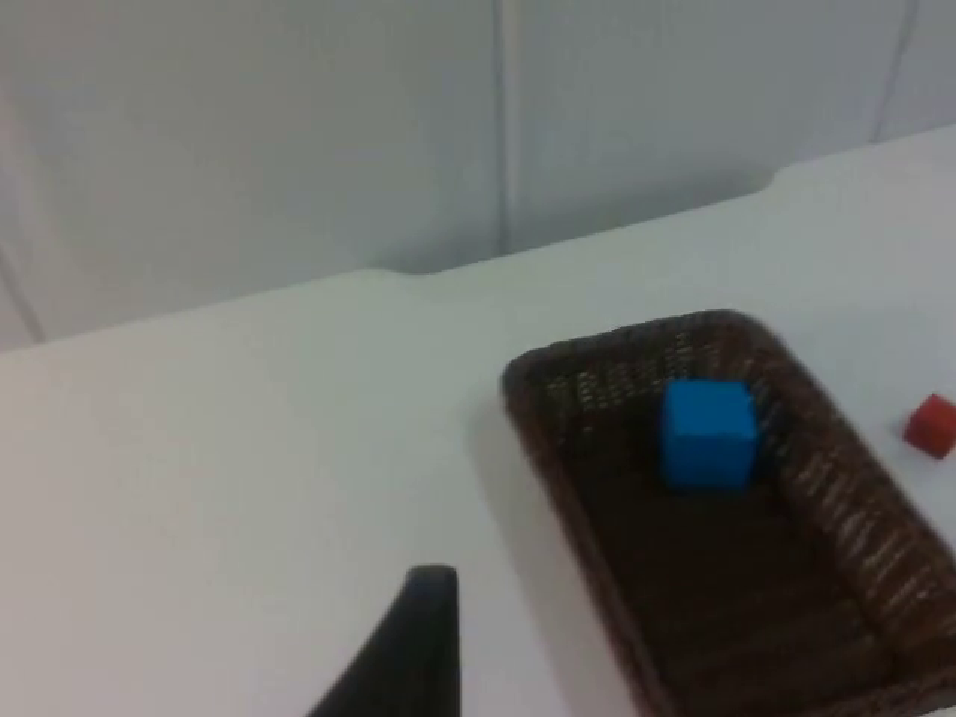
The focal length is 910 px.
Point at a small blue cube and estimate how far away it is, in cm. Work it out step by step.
Position in the image: (708, 432)
Endpoints: (708, 487), (710, 381)
Span in the image = √((710 − 708)² + (487 − 381)²) = 106 px
Physical span ≈ 6.8 cm
Distance from the camera = focal length × physical span / span in the image = 910 × 6.8 / 106 = 58.4 cm
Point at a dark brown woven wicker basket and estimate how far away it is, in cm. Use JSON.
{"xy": [792, 596], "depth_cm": 54.0}
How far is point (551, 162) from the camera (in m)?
0.794
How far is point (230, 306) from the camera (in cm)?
75.9
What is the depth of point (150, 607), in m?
0.555
